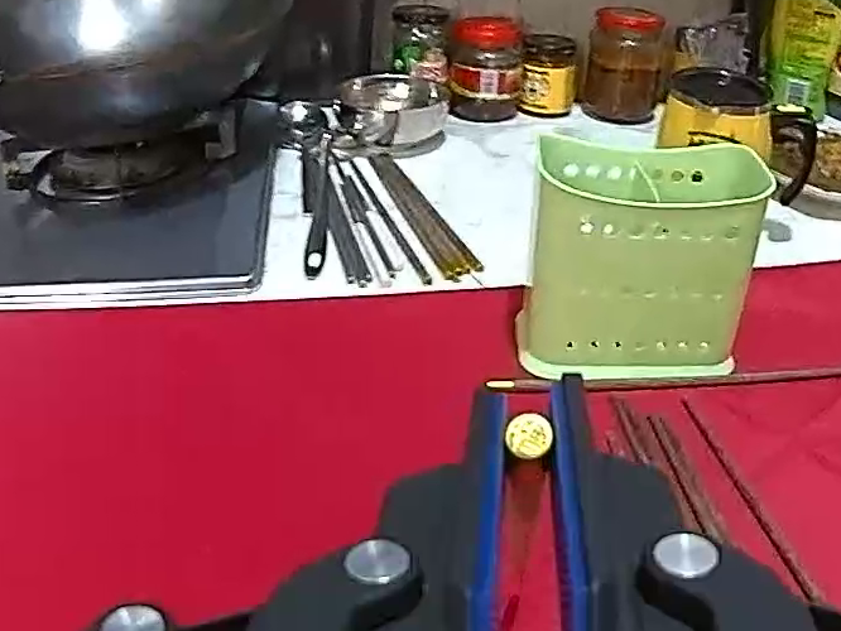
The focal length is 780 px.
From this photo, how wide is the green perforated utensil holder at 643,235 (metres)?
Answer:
Around 0.132 metres
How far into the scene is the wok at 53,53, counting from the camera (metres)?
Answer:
Around 0.702 metres
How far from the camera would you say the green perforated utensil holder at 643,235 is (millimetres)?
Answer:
Around 438 millimetres
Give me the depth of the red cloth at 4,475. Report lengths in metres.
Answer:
Around 0.346 metres
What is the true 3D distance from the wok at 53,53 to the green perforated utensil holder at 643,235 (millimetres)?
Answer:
Around 645 millimetres
